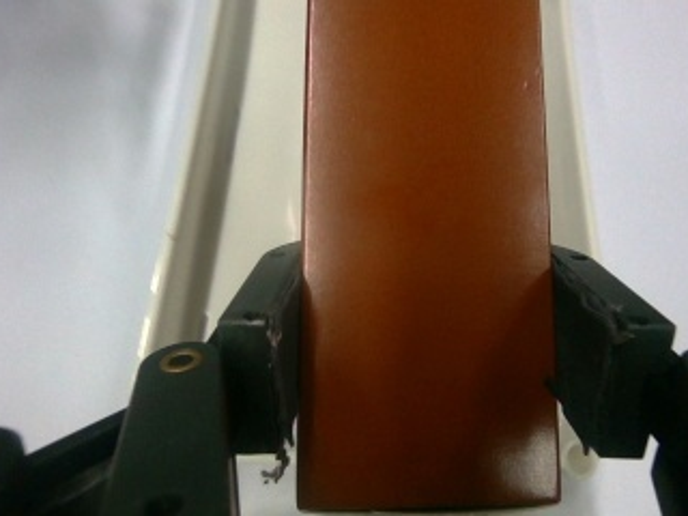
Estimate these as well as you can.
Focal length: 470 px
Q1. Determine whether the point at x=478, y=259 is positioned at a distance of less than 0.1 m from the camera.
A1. Yes.

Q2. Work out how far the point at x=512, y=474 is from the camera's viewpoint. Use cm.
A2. It's 7.2 cm away.

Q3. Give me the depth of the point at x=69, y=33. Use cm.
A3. About 26.3 cm from the camera.

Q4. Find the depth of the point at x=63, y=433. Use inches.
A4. Roughly 8.1 in from the viewpoint.

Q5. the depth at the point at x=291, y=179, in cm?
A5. The point at x=291, y=179 sits about 25.4 cm away.

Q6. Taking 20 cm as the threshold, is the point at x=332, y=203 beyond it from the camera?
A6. No.

